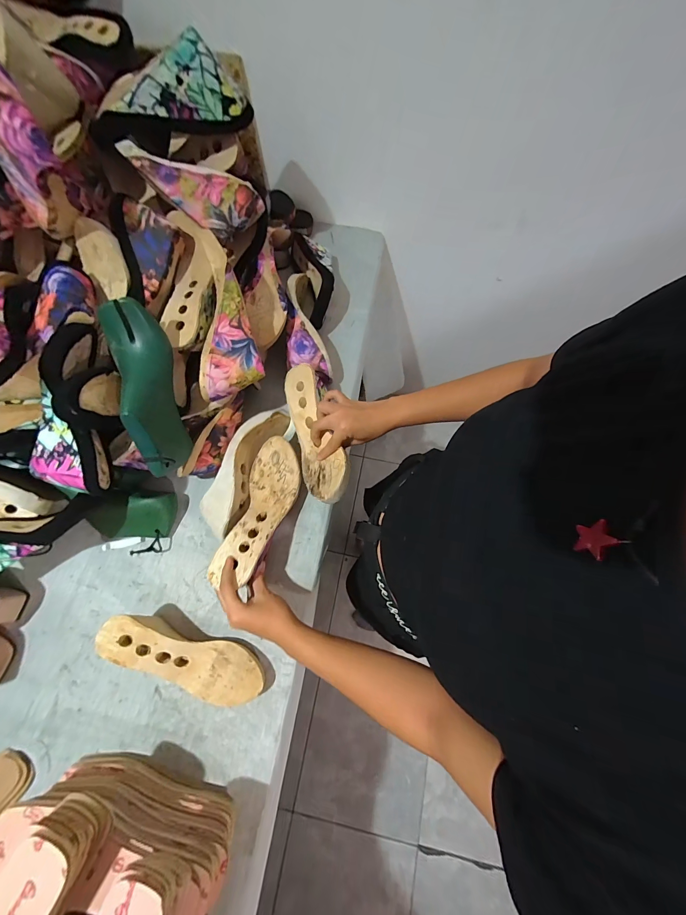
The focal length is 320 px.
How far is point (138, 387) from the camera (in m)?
0.403
